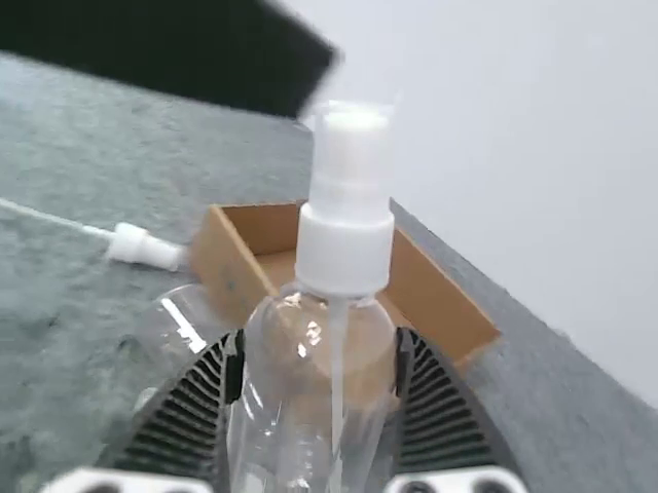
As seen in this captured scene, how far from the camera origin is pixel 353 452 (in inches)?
4.97

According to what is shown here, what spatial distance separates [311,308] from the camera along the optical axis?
11.5cm

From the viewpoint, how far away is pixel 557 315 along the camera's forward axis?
1.507ft

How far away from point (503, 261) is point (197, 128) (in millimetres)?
337

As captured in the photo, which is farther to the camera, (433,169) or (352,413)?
(433,169)

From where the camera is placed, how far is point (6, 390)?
0.208 metres

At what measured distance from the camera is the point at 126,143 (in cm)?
39.1

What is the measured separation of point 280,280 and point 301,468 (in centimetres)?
22.0

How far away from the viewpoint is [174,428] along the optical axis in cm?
8.8

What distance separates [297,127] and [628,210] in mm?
367

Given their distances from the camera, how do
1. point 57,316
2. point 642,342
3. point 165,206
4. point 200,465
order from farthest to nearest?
point 642,342 > point 165,206 > point 57,316 > point 200,465

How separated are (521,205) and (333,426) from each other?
38.9 centimetres

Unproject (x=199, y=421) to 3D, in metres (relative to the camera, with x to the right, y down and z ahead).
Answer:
(-0.028, 0.035, 0.092)

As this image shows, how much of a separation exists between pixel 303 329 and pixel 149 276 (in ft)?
0.685

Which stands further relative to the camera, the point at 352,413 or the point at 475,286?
the point at 475,286

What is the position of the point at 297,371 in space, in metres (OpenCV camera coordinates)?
(-0.010, 0.031, 0.116)

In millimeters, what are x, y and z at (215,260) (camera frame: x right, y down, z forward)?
(-76, 8, 284)

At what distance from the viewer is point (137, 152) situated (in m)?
0.387

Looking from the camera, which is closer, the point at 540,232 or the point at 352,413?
the point at 352,413

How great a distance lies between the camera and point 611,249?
0.424 m

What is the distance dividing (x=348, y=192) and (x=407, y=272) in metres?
0.262

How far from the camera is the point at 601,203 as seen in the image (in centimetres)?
41.9

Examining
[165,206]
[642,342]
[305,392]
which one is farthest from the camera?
[642,342]
